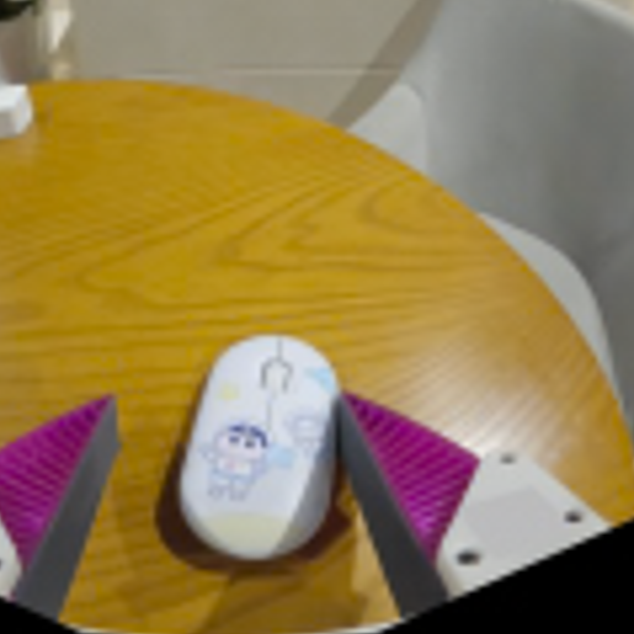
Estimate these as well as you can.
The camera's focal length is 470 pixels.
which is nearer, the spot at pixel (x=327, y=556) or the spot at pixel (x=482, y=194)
the spot at pixel (x=327, y=556)
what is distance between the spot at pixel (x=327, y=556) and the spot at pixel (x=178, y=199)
approximately 232 millimeters
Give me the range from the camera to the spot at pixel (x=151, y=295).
approximately 243 millimeters
